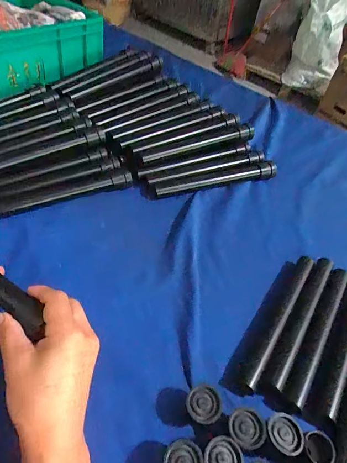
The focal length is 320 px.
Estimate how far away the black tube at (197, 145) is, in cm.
60.8
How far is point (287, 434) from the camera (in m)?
0.299
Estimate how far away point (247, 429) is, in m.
0.298
